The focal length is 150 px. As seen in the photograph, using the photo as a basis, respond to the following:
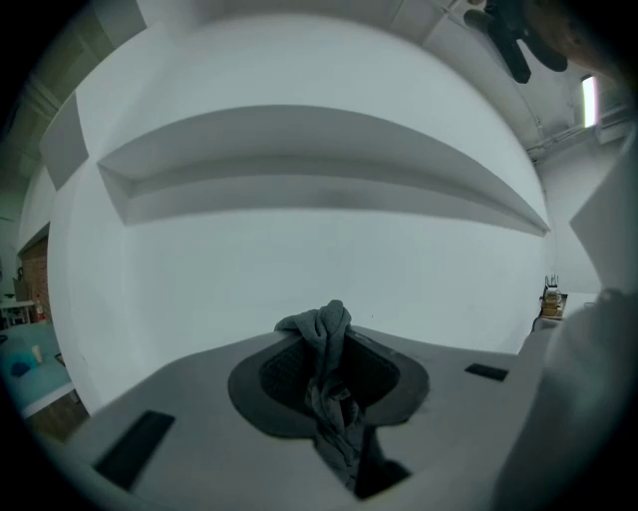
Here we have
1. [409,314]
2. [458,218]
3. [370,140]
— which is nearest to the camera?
[370,140]

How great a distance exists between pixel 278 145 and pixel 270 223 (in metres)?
0.190

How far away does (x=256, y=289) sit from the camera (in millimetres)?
322

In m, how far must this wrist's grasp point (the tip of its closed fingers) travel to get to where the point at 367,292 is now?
0.287

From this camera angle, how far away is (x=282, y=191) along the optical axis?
1.132ft

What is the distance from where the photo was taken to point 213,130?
21.5cm

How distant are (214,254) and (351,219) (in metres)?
0.344

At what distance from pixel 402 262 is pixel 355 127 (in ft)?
1.185

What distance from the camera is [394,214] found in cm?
40.2

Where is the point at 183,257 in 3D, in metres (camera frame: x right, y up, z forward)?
(-0.334, -0.008, 0.291)

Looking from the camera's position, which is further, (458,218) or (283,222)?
(458,218)

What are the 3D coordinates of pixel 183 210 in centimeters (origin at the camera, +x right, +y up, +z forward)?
(-34.9, 11.4, 29.5)

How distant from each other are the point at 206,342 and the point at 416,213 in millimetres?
691

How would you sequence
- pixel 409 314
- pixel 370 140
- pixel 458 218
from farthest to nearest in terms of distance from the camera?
pixel 458 218 > pixel 409 314 > pixel 370 140

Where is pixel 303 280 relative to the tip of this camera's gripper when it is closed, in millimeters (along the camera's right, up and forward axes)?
(-49, -7, 233)

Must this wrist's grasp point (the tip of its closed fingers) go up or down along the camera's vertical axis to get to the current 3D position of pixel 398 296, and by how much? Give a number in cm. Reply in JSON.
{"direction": "down", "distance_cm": 6.5}

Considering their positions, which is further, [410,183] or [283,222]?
[410,183]

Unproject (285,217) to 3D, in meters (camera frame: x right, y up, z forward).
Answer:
(-0.084, 0.090, 0.344)

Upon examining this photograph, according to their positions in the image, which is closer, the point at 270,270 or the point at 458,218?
the point at 270,270

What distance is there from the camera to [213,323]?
0.969ft

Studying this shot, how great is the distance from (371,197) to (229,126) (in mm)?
378

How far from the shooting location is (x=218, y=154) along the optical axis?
29.0 centimetres

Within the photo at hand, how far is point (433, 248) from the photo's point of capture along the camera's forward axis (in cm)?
42.4

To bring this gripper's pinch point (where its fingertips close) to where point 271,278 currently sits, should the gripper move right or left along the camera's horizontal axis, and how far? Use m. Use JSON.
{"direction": "left", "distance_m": 0.121}

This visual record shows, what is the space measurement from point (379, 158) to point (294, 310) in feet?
1.514

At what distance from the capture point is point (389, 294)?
15.03 inches

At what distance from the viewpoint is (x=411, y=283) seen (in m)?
0.398
